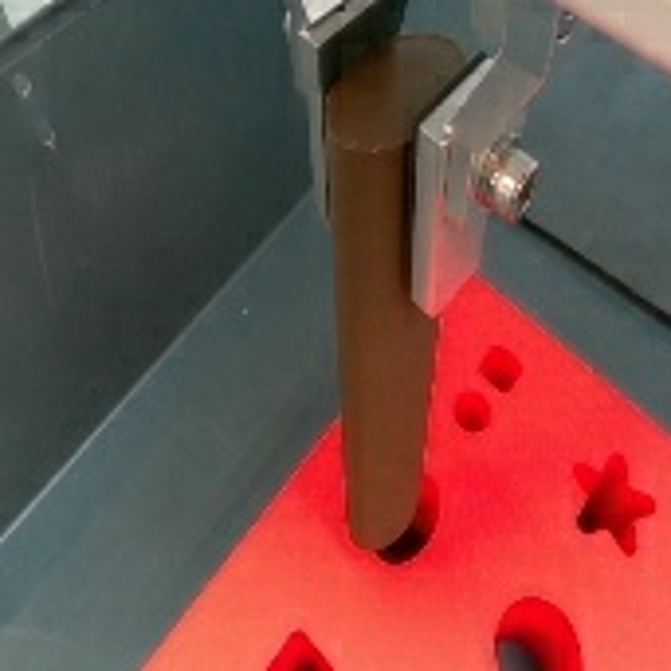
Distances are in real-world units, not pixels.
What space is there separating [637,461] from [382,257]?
0.20m

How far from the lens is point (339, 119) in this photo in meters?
0.12

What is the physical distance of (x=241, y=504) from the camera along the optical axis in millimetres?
324

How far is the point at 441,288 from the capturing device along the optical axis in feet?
0.43

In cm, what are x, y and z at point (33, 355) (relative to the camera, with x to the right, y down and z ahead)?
(-15.0, 0.8, 31.0)

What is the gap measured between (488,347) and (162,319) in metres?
0.19

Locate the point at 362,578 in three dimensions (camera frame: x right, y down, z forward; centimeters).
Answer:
(1.2, 7.7, 25.5)

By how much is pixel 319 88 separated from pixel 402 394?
2.74 inches

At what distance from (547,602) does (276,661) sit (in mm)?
113

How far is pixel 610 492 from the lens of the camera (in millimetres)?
285

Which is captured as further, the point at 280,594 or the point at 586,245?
the point at 586,245

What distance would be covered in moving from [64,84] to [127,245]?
0.227ft

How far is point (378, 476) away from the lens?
194 millimetres

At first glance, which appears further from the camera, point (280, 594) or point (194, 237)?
point (194, 237)

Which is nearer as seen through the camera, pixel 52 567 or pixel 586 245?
pixel 52 567

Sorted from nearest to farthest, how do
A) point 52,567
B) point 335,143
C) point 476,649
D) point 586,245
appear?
point 335,143
point 476,649
point 52,567
point 586,245

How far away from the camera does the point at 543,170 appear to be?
397mm

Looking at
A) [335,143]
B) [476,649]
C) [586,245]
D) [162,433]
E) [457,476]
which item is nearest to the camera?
[335,143]

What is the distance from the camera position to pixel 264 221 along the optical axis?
0.40 metres

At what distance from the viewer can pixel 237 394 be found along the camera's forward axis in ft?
1.17

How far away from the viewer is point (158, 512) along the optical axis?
0.32 meters

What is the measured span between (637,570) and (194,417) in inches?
9.19

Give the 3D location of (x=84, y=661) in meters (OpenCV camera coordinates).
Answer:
(-0.119, 0.116, 0.291)
